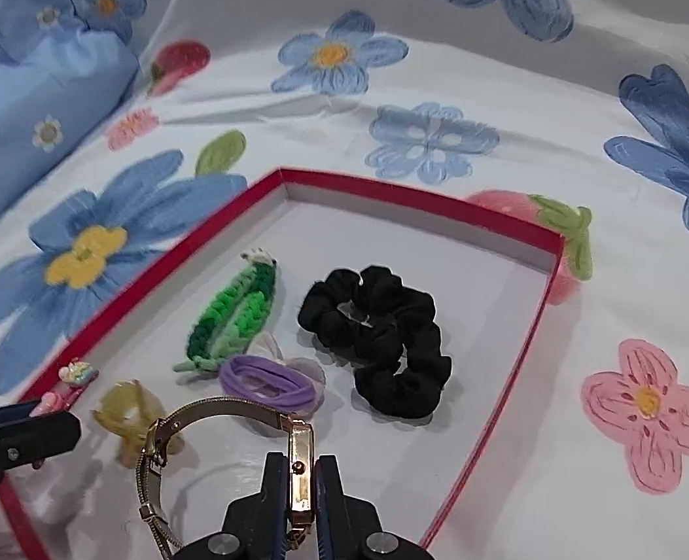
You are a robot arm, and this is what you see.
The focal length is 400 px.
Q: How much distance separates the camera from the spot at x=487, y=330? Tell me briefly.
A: The depth is 199 mm.
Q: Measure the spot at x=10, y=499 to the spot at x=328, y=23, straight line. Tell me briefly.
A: Looks like 518 mm.
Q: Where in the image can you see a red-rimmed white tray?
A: x=462, y=370
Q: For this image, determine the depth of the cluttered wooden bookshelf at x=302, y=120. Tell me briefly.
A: No cluttered wooden bookshelf in view, so I can't say.
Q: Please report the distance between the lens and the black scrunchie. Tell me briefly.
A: Maybe 175 mm.
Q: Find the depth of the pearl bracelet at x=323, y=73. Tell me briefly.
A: No pearl bracelet in view, so I can't say.
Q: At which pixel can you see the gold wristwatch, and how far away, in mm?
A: x=222, y=430, 171 mm
